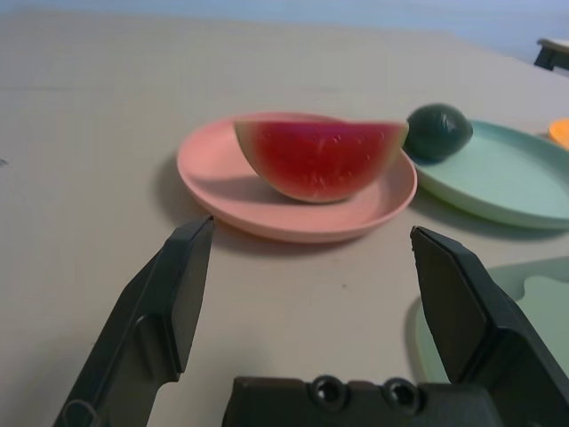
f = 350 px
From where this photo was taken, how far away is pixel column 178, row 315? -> 86 mm
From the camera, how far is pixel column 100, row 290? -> 195 mm
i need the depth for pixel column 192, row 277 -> 100 mm
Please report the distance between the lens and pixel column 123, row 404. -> 70 mm
